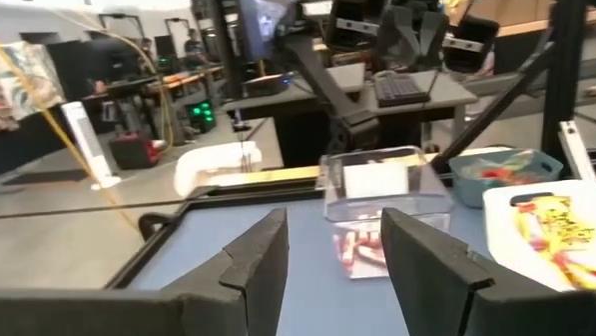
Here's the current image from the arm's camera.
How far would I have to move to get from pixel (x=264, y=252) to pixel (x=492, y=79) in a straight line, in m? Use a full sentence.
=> Pixel (x=264, y=252) and pixel (x=492, y=79) are 2.322 metres apart.
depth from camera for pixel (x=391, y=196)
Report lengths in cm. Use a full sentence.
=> The depth of pixel (x=391, y=196) is 58.7 centimetres.
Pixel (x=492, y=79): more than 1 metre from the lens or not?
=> yes
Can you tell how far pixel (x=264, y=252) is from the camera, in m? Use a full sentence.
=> Pixel (x=264, y=252) has a depth from the camera of 0.073 metres.
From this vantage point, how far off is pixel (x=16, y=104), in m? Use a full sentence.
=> The distance from the camera to pixel (x=16, y=104) is 4.656 metres.
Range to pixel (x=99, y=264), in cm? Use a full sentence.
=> Pixel (x=99, y=264) lies at roughly 218.3 centimetres from the camera.
